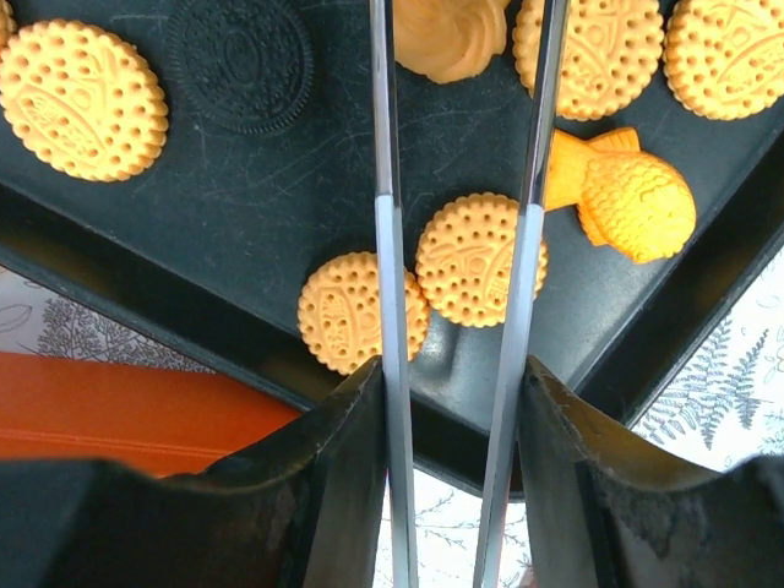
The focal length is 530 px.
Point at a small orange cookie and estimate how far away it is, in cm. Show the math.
Position in the image: (464, 254)
Edge pixels: (456, 322), (472, 194)
Size in pixels = √((472 - 456)² + (322 - 194)²) = 129 px
Real size ≈ 4.7 cm
Distance from the camera = focal length × real size / size in pixels = 530 × 4.7 / 129 = 19.3 cm
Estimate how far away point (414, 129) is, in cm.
18.4
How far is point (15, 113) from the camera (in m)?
0.165
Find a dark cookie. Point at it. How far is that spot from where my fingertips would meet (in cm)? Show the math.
Where the fingertips would meet: at (454, 365), depth ≈ 14.9 cm
Dark cookie: at (237, 39), depth ≈ 16.4 cm
Forward = object depth - fingertip depth = 16.4 - 14.9 = 1.5 cm
Right of the fingertips ≈ -6.8 cm
Down from the fingertips ≈ -9.9 cm
Total distance = √(forward² + right² + down²) = √(1.5² + (-6.8)² + (-9.9)²) = 12.1 cm
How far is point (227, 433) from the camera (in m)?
0.180
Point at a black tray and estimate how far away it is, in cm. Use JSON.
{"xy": [183, 248], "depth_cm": 19.4}
